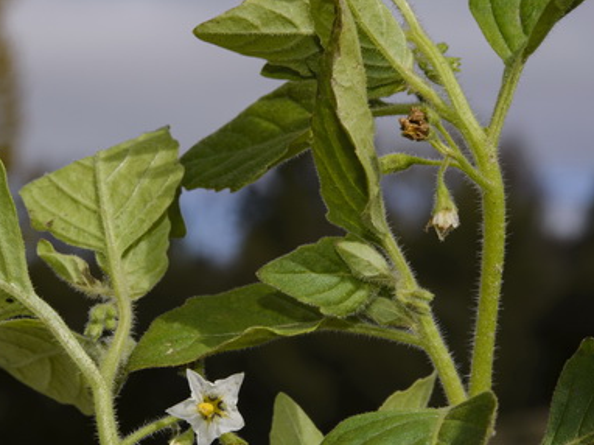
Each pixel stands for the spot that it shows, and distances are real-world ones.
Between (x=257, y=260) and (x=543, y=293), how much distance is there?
15.0 ft

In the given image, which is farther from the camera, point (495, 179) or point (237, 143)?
point (237, 143)

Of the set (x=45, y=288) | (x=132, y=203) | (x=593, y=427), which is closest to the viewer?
(x=593, y=427)

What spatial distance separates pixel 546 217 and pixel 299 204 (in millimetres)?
4816

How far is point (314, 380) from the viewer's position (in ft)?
49.3

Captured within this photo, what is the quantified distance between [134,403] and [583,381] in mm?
13438

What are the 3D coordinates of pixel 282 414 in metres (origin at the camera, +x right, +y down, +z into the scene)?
(-0.01, 0.09, 0.62)

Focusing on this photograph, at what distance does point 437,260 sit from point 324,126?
16923 mm

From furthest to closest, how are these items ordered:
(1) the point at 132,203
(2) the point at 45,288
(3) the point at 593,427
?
(2) the point at 45,288 → (1) the point at 132,203 → (3) the point at 593,427

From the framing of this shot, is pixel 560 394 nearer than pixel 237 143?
Yes

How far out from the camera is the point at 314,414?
14.7m

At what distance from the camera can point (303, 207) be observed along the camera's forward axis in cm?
1649

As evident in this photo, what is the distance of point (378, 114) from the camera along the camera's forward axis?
21.2 inches

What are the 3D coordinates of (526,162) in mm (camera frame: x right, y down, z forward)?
(3530, -922, 19223)

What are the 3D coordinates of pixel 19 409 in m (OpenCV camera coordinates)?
(-3.49, 2.35, 15.84)

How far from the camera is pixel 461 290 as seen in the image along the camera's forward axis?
17.0m

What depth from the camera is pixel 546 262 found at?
19.2 meters

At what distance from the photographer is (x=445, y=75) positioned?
0.52 m

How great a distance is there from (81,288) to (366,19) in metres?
0.18

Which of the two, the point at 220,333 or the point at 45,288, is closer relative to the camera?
the point at 220,333

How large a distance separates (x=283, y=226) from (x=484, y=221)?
52.2 ft

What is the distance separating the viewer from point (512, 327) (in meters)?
16.4

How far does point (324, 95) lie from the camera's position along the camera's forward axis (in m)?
0.46
